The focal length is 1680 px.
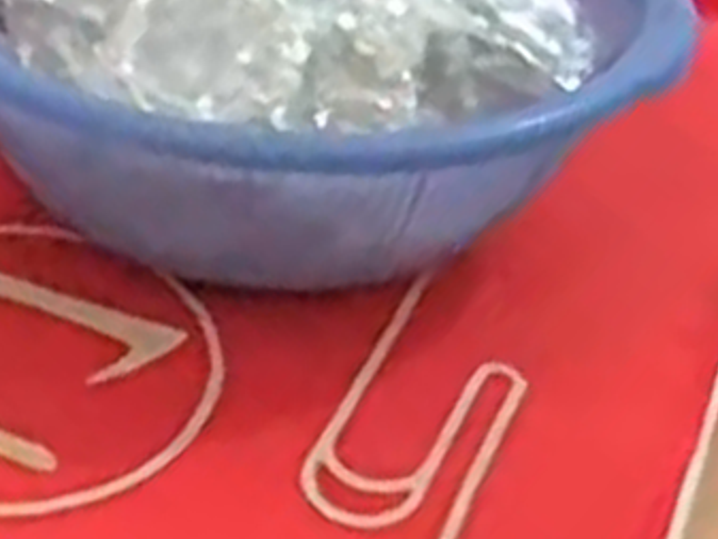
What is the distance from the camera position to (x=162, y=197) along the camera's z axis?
0.513m

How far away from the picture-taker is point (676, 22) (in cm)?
58.0

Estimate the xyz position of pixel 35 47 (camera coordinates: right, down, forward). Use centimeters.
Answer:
(-10.4, -7.1, 52.9)

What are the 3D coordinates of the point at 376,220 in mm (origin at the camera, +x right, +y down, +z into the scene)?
(5, -15, 518)

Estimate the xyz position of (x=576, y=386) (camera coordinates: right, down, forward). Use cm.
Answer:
(7.4, 4.0, 58.9)

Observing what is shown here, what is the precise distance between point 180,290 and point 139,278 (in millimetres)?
14

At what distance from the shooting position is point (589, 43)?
22.75 inches

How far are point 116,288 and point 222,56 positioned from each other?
98 millimetres

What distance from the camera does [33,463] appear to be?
50.2 cm

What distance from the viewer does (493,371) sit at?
1.847 feet

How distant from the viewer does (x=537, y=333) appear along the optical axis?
0.583 meters

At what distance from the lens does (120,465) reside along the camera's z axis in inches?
19.60

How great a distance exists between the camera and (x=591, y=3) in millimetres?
599

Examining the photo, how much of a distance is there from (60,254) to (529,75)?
17.0cm

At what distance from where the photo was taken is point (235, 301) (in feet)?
1.863
